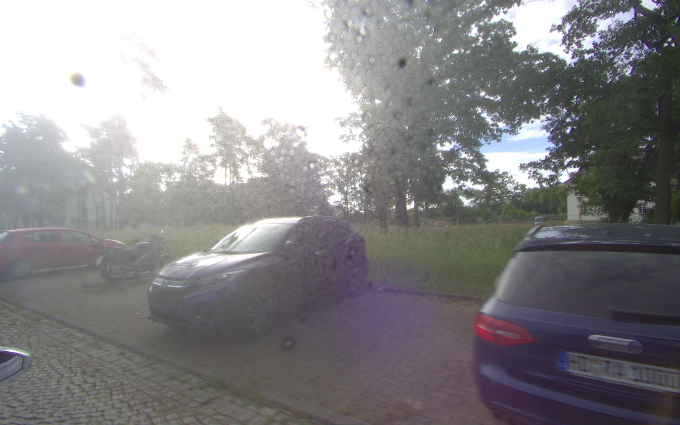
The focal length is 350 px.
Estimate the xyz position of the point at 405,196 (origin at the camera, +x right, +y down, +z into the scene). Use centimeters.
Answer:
(515, -169, 2764)

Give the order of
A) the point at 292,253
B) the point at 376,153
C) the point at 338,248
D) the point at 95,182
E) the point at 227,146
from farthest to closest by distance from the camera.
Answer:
the point at 95,182, the point at 227,146, the point at 376,153, the point at 338,248, the point at 292,253

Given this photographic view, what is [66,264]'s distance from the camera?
11.5 m

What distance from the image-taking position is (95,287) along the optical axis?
8736mm

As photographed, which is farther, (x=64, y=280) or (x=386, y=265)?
(x=64, y=280)

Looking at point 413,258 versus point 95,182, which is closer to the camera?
point 413,258

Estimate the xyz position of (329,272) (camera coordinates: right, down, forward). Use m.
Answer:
(-0.19, 0.89, 6.00)

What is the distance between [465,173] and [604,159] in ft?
63.9

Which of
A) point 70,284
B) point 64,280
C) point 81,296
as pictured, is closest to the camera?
point 81,296

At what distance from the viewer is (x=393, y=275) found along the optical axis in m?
7.98

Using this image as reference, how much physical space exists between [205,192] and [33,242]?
70.1 m

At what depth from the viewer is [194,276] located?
441 cm

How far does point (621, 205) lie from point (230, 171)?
57.5 m

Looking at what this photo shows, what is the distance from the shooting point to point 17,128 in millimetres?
51696

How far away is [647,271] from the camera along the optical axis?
115 inches

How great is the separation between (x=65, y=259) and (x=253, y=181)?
64.7 metres

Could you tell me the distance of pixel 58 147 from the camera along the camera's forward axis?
53887 millimetres

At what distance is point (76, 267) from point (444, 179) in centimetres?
2839

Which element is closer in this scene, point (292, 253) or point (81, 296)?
point (292, 253)

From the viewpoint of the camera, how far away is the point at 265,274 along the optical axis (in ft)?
15.7

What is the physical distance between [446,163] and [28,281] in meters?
26.2

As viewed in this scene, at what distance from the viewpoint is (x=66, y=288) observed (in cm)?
859

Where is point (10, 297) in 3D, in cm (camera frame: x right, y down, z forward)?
(-734, 167, 773)
